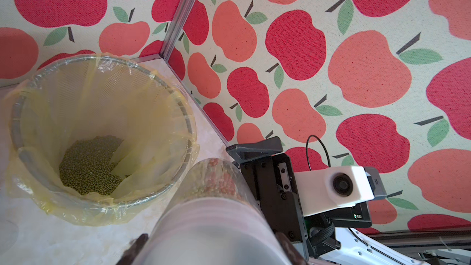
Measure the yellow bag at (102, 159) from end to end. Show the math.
Actual size ≈ 24.3 cm
Edge pixels: (101, 54), (103, 224)
Apparent size = √((103 - 101)² + (224 - 54)²) = 170 px
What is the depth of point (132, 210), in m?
0.238
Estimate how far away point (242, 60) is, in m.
0.640
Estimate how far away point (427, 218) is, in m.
0.528
